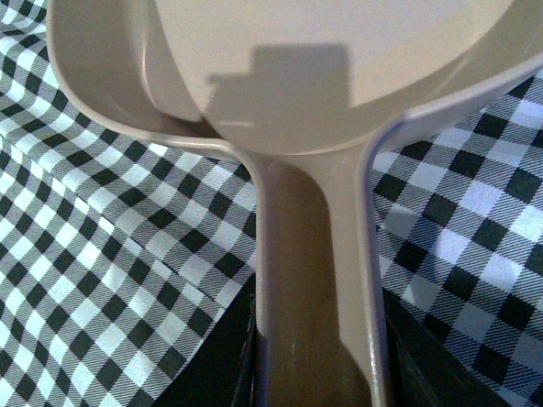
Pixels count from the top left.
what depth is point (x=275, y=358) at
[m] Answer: The camera is 0.078 m from point (x=275, y=358).
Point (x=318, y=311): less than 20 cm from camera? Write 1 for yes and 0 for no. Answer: 1
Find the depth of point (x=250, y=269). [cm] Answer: 15.6 cm, roughly.
